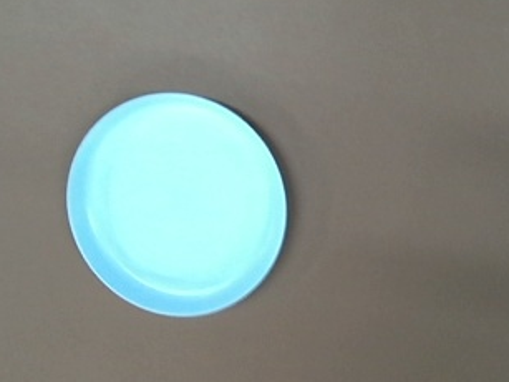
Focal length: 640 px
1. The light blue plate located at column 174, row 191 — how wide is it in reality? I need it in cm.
I'd say 18.6 centimeters.
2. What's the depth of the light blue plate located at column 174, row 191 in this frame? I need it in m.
Estimated at 0.538 meters.
